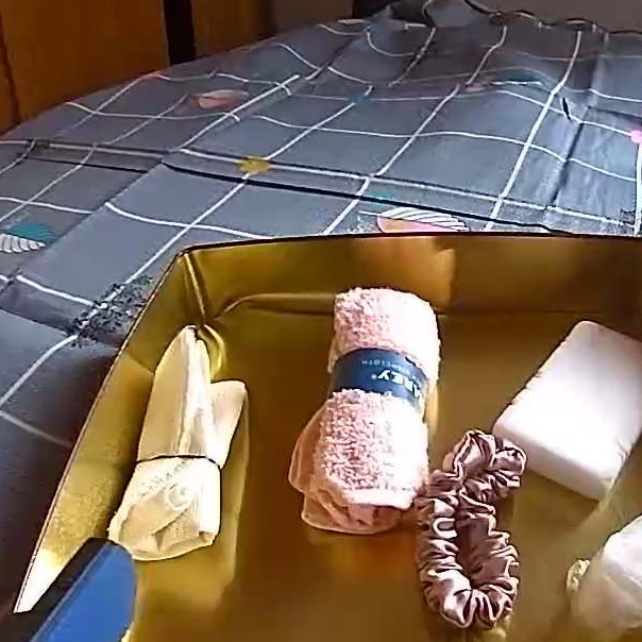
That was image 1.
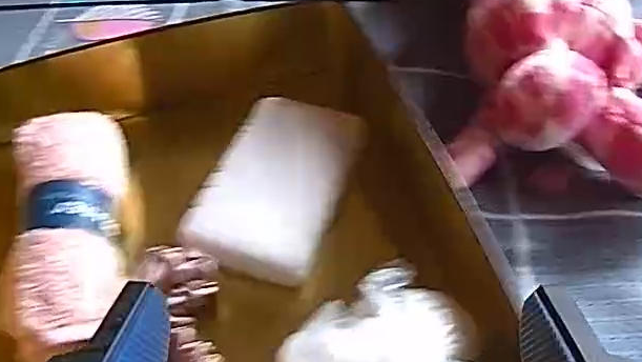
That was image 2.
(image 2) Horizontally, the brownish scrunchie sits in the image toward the left.
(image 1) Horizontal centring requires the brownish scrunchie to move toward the left.
